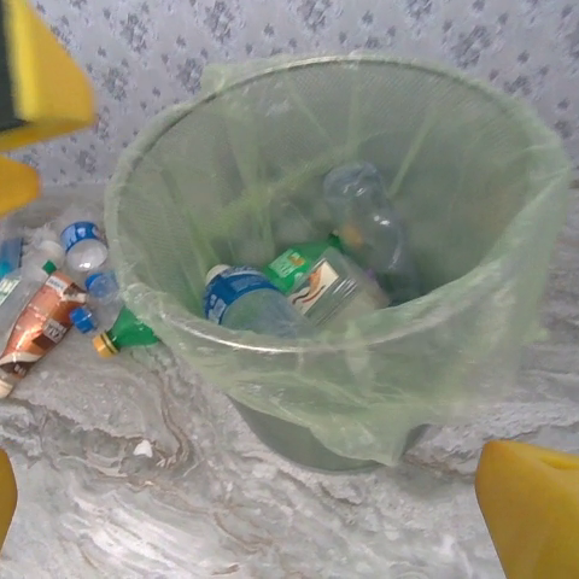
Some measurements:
[request] The gripper must shift which way to line up with the bin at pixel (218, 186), left or right?
[reply] left
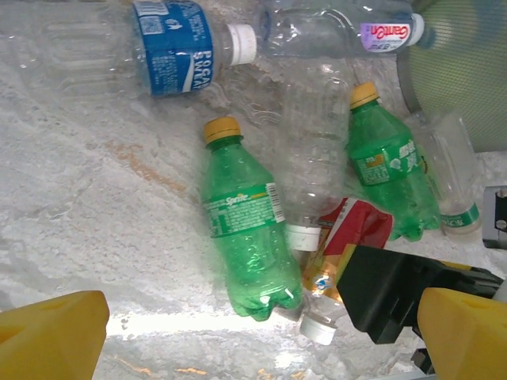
[request] The gripper must shift which way to line up with the green bottle at pixel (240, 197), left or right?
[reply] left
